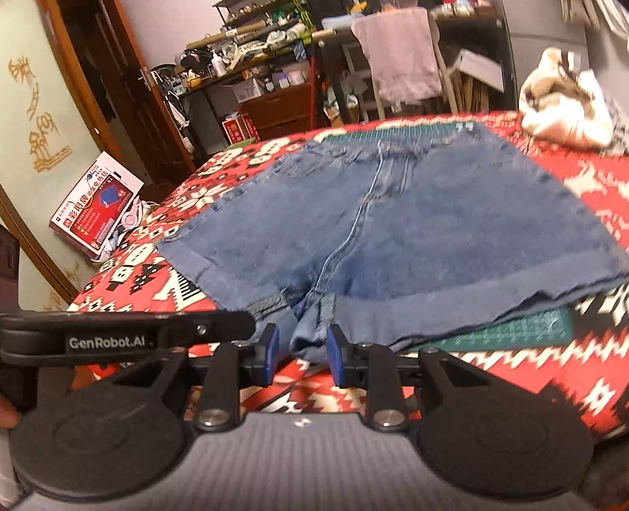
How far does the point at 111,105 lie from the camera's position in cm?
216.8

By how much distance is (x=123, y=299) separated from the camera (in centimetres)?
33.6

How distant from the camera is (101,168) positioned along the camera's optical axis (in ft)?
4.243

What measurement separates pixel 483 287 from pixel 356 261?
107 mm

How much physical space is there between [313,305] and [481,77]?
1579mm

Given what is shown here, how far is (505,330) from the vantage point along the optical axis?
0.554 feet

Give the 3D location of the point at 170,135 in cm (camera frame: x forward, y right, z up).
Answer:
(193.4, -107.1, 90.5)

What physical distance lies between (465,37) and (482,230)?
1585 millimetres

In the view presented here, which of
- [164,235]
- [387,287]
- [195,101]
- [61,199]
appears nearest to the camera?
[387,287]

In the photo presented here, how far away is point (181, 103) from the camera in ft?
6.059

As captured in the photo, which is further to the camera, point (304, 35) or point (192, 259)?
point (304, 35)

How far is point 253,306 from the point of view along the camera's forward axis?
240mm

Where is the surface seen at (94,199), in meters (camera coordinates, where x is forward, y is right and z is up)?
(1.245, -1.145, 0.298)

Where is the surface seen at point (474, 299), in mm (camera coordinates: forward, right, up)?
(191, 114, -31)

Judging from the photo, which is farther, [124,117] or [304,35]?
[124,117]

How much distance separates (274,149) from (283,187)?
9.48 inches

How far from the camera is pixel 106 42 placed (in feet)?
5.266

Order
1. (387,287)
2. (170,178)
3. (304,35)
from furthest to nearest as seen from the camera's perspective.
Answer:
(170,178) → (304,35) → (387,287)

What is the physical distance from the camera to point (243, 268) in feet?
0.975

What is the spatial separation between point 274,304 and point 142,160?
3.000 m

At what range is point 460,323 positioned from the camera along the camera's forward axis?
0.601 feet

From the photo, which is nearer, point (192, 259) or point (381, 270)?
point (381, 270)

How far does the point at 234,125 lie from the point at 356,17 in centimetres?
115.6
